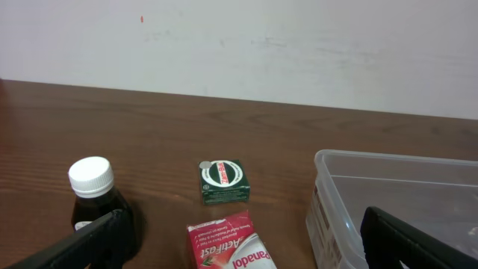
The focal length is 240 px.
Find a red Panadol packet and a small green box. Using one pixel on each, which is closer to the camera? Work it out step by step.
Red Panadol packet: at (226, 246), depth ≈ 23.5 cm
Small green box: at (225, 183), depth ≈ 32.2 cm
Depths: 23.5 < 32.2
Closer: red Panadol packet
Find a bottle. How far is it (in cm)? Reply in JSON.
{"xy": [100, 199], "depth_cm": 20.1}
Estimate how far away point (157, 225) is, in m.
0.288
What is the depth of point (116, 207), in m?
0.219
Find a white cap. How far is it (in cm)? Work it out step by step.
Position in the image: (90, 172)
Edges: (85, 158), (97, 196)
Size in the image = √((97 − 85)² + (196 − 158)²) = 40 px
Real size ≈ 3.4 cm
Distance = focal length × real size ÷ size in the image = 240 × 3.4 ÷ 40 = 20.4 cm
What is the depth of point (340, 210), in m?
0.206
